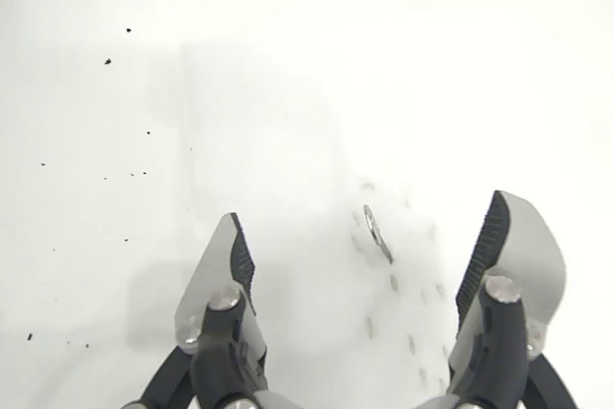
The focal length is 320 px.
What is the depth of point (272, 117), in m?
0.16
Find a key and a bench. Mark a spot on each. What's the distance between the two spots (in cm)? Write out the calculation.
Key: at (378, 236), depth ≈ 15.7 cm
Bench: at (515, 37), depth ≈ 19.9 cm
Offset in the image plane ≈ 15.2 cm
Depth offset = 19.9 − 15.7 = 4.2 cm
Straight-line distance = √(offset in the image plane² + depth offset²) = √(15.2² + 4.2²) = 15.8 cm
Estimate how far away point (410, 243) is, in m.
0.16
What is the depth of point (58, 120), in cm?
15.0
